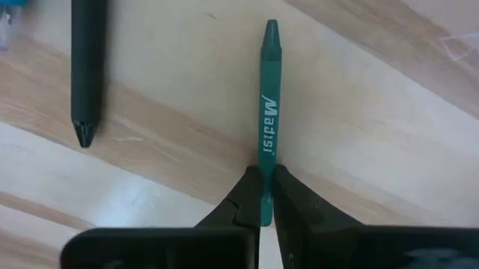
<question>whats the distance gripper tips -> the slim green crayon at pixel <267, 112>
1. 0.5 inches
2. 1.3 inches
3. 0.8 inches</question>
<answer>2.</answer>
